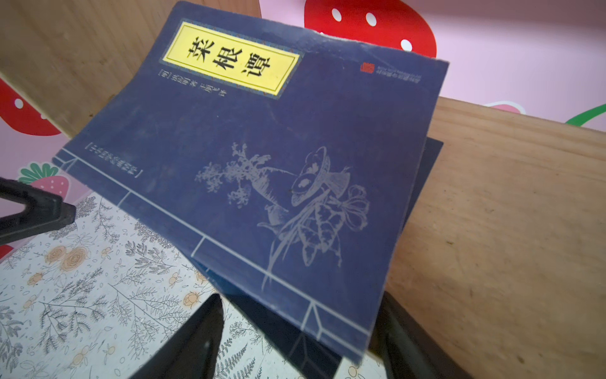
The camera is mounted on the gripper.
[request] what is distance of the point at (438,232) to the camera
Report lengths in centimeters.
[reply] 11.9
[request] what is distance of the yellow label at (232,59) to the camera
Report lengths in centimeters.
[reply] 13.2
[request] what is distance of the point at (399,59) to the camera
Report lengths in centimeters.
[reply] 11.5
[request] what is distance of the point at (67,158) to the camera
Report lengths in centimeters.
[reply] 11.2
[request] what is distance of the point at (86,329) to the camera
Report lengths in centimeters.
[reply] 30.0
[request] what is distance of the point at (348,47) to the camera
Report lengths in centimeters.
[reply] 12.3
